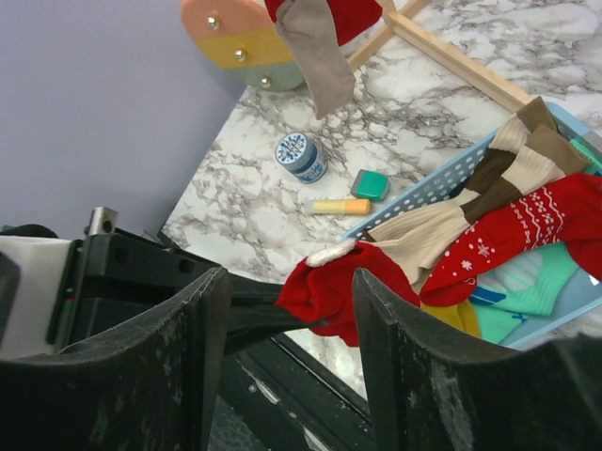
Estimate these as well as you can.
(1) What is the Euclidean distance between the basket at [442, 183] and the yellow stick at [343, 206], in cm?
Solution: 16.3 centimetres
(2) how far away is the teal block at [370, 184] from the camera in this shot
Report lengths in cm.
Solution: 56.5 centimetres
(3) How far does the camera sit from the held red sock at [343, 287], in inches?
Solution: 7.9 inches
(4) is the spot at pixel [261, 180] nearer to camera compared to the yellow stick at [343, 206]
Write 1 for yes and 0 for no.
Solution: 0
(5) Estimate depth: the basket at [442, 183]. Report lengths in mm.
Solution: 467 millimetres
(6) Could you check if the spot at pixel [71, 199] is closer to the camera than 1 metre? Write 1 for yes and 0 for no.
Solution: 1
